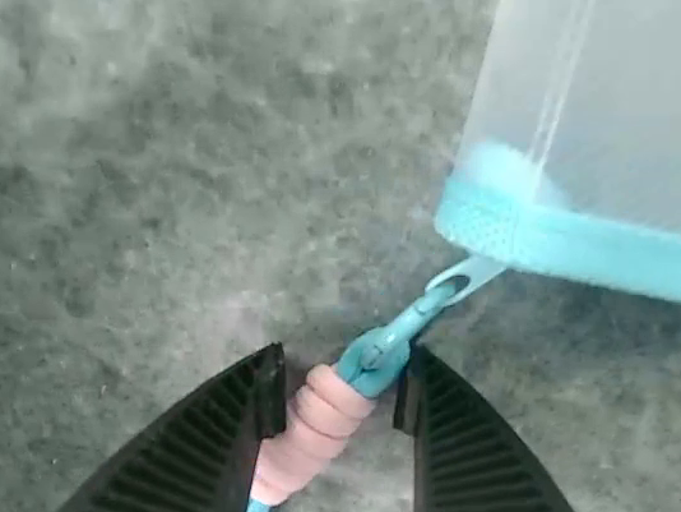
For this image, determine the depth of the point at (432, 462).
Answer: It's about 9.3 centimeters away.
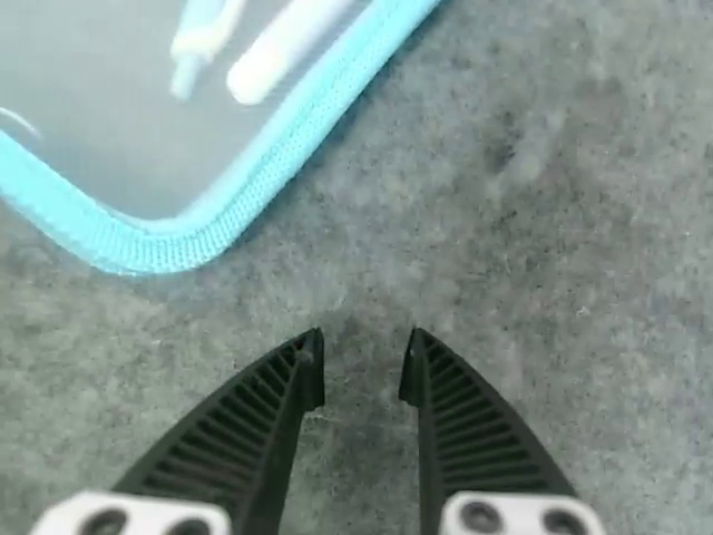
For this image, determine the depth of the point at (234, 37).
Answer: It's about 14.1 centimeters away.
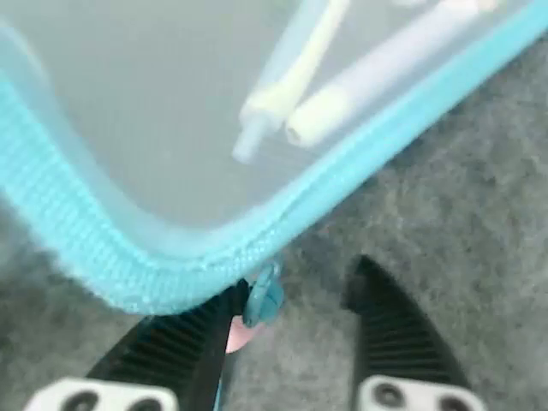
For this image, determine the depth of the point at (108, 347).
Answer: It's about 16.0 centimeters away.
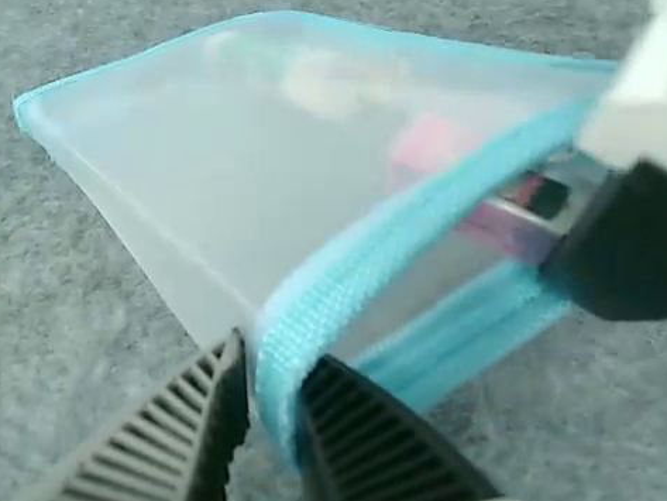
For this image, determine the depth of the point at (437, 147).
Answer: It's about 21.4 centimeters away.
